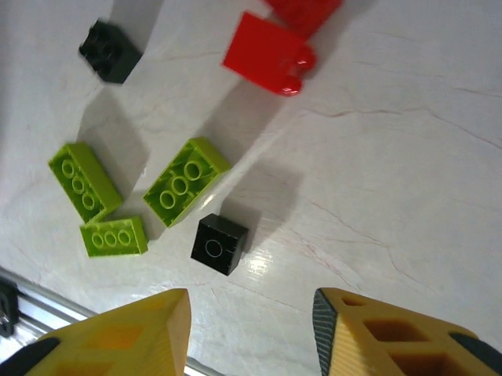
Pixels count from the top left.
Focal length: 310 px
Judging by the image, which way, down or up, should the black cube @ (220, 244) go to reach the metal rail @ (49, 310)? down
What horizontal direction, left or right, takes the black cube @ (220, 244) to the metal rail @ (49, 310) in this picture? left
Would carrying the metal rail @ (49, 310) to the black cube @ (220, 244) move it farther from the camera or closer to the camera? closer
